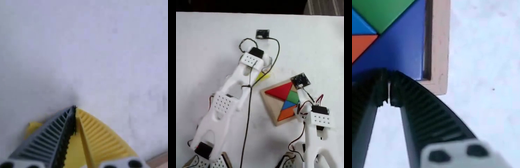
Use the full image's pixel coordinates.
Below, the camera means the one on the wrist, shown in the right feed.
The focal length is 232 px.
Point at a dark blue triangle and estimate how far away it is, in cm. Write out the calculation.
Location: (402, 48)
Opposite edges: (378, 37), (421, 79)
Span in the image = sqrt((421 - 378)^2 + (79 - 37)^2) = 60 px
Physical span: about 3.3 cm
Distance = focal length * physical span / span in the image = 232 * 3.3 / 60 = 12.8 cm
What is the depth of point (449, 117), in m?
0.095
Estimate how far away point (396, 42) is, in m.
0.120
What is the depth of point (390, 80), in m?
0.123
